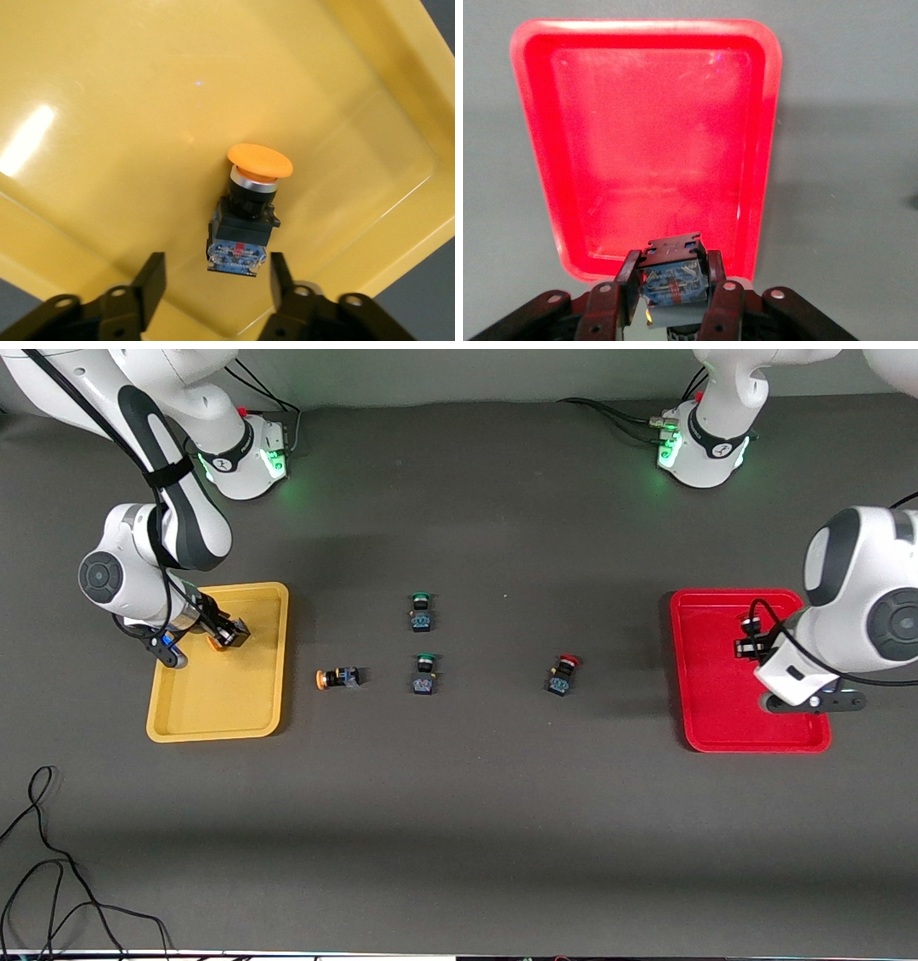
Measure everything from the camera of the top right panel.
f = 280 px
Which is at a greater distance from the camera, the red tray at pixel 534,141 or point 887,314?
Point 887,314 sits farther back.
From where the camera is, is point 903,300 the more distant one compared to point 727,176?
yes
So how far is the red tray at pixel 534,141 from point 887,314?
Best guess: 536 millimeters.
